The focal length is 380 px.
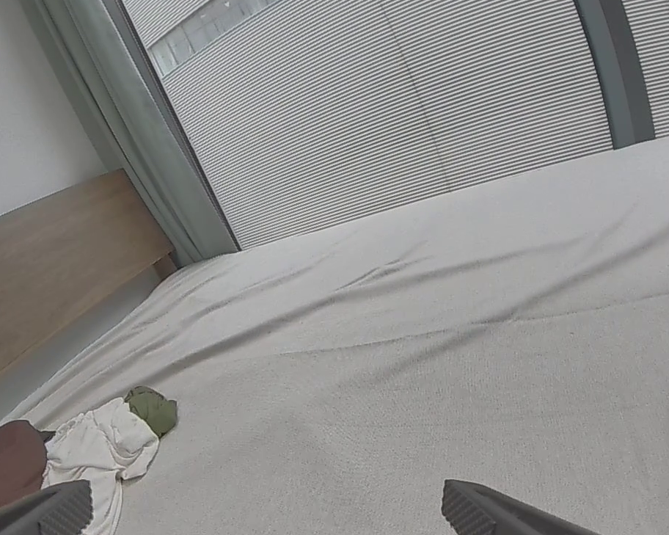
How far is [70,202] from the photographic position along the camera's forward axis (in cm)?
107.1

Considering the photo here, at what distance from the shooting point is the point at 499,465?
28.0 cm

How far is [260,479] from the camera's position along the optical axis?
352 mm

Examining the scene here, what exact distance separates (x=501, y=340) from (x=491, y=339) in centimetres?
1.4

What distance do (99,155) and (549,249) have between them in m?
1.51

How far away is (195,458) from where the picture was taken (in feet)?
1.34

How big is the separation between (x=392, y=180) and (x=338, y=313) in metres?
0.72

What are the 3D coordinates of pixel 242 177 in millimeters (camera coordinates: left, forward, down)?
(331, 1351, -332)

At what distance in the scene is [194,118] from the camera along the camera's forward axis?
51.33 inches

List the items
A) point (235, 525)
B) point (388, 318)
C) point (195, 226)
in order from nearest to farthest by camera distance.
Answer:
point (235, 525) → point (388, 318) → point (195, 226)

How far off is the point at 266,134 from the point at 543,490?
49.41 inches

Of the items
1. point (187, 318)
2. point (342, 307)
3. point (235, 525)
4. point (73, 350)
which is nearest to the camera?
point (235, 525)

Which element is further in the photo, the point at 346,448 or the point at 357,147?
the point at 357,147

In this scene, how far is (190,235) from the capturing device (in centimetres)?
136.3

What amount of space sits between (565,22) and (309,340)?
1122 millimetres

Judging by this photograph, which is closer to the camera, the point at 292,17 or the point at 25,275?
the point at 25,275

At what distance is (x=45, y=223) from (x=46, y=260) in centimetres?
12.7

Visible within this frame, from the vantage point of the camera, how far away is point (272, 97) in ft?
3.97

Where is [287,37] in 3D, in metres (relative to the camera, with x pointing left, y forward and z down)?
(0.126, 1.114, -0.735)

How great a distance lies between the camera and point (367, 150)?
3.952 ft

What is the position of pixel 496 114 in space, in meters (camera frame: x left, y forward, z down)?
(-0.484, 1.066, -0.449)

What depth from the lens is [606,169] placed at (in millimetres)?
764
